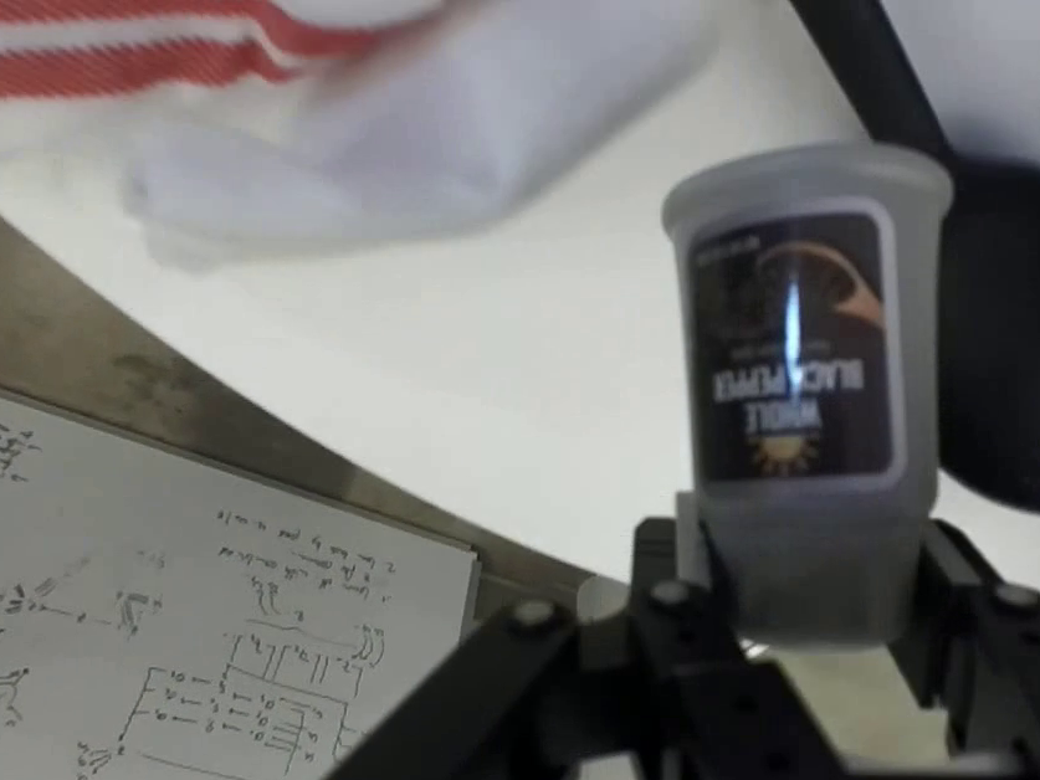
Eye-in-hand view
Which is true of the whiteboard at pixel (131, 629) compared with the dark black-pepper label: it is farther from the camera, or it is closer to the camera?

farther

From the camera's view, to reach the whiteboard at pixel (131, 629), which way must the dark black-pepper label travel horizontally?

left

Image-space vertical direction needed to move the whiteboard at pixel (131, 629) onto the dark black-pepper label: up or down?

up

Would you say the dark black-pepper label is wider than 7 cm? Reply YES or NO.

NO

